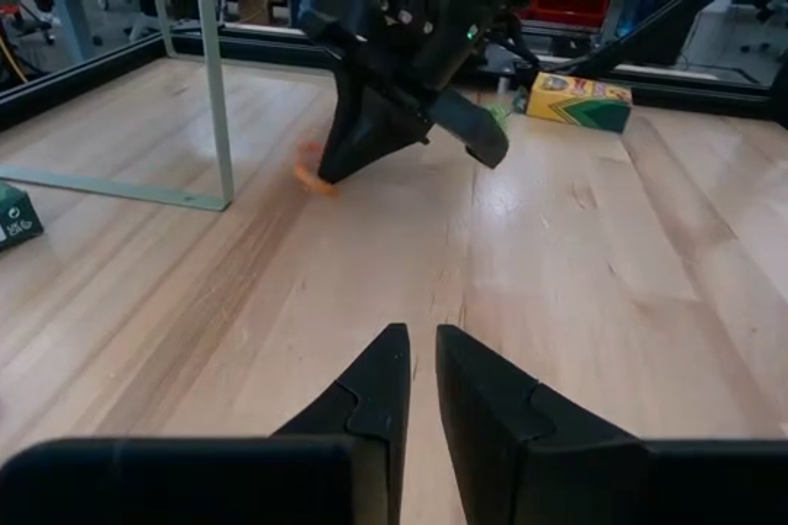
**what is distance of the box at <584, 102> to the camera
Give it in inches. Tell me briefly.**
Relative to the camera, the box at <584, 102> sits at a depth of 18.3 in.

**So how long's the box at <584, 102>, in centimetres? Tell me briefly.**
The maximum extent of the box at <584, 102> is roughly 9.6 cm.

